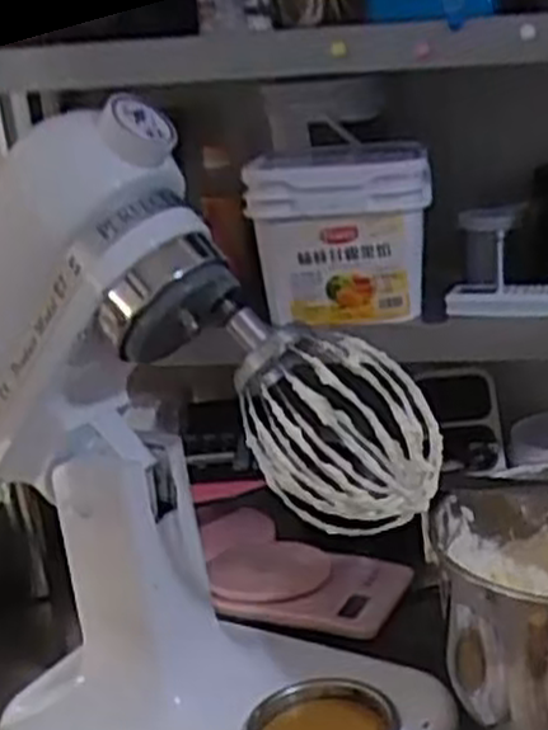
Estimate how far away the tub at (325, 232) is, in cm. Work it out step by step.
Edge pixels: (243, 199), (432, 199)
Actual size ≈ 17.9 cm
Size in the image = 432 - 243 = 189 px
Focal length ≈ 980 px
Depth = focal length × actual size / size in the image = 980 × 17.9 / 189 = 92.8 cm
